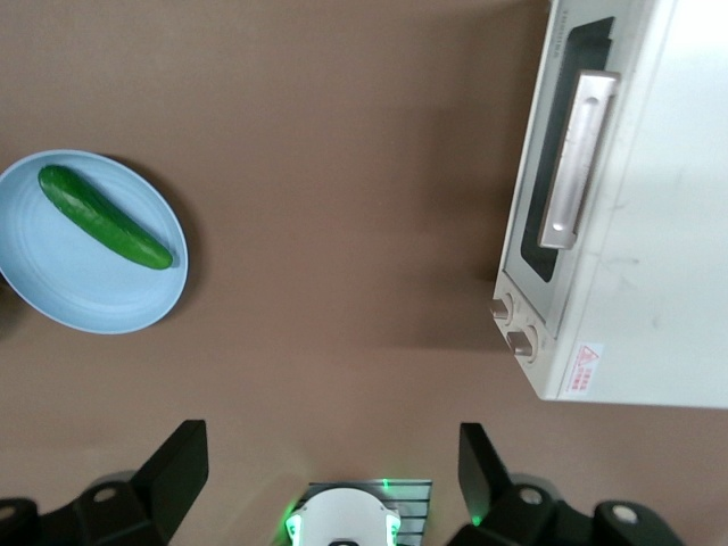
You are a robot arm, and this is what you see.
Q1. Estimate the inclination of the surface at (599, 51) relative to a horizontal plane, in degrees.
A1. 85

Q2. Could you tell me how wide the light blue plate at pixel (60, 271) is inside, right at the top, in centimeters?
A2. 21.5

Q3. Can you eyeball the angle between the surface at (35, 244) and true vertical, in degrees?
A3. 80

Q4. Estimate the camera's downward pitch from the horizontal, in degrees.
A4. 67

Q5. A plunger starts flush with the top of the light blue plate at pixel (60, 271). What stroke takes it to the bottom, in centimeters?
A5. 2.0

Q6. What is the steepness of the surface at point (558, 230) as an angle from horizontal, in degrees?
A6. 10

